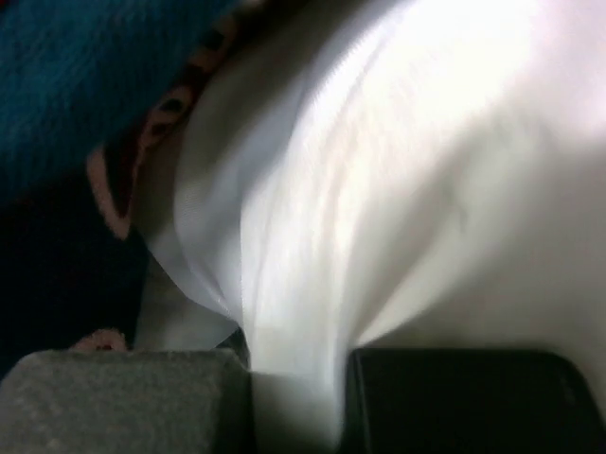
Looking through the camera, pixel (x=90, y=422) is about 30 mm away.
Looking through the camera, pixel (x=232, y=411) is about 36 mm away.
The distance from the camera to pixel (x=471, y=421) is 30 mm.
